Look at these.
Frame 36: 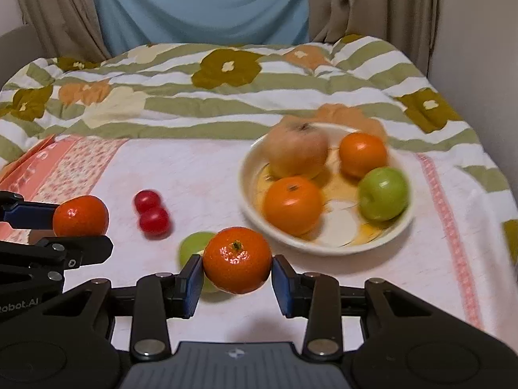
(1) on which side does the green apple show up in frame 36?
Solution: right
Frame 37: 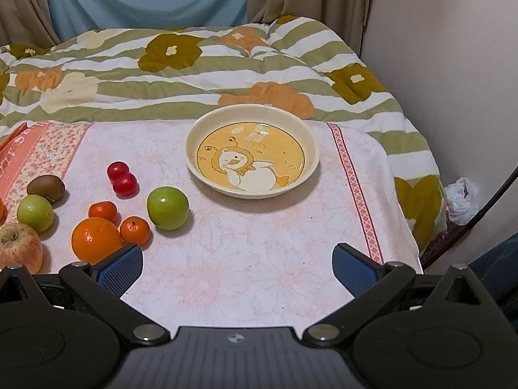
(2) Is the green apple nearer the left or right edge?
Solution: left
